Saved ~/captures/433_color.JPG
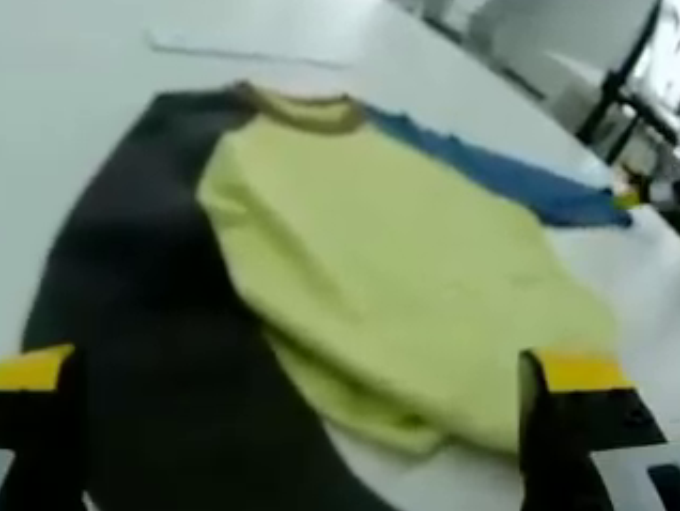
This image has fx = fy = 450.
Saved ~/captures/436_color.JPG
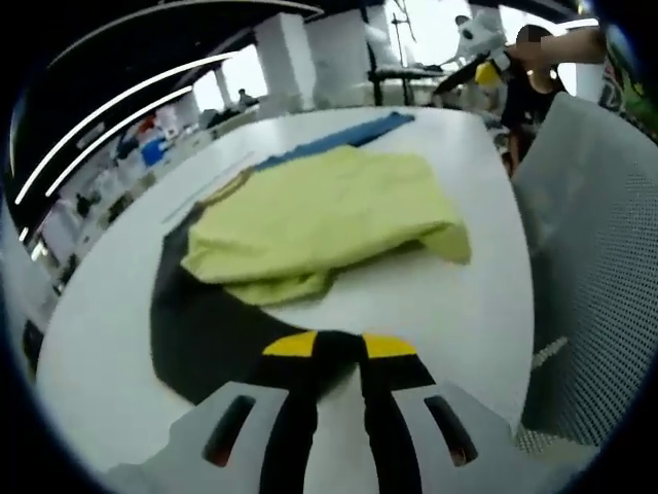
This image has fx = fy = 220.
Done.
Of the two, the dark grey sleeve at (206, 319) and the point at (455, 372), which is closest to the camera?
the point at (455, 372)
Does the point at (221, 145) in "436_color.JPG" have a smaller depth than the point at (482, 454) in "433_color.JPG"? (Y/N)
N
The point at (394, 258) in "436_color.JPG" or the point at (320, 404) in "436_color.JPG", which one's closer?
the point at (320, 404) in "436_color.JPG"
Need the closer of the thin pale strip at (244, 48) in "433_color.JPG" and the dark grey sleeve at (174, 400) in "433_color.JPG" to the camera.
the dark grey sleeve
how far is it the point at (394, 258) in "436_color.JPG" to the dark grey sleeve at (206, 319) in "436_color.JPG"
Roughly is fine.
around 0.18 metres
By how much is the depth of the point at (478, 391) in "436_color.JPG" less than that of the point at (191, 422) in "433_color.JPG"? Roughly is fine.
0.08 metres
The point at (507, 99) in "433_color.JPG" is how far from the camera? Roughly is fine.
around 0.74 metres
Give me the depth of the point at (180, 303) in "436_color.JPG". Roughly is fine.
around 0.18 metres
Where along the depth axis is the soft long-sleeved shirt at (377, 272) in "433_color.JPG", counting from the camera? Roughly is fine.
around 0.28 metres
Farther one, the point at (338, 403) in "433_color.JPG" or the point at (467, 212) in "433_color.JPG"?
the point at (467, 212) in "433_color.JPG"
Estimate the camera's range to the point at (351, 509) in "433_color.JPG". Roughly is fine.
around 0.17 metres
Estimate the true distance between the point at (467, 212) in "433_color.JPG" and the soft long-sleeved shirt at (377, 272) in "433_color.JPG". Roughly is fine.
around 0.14 metres
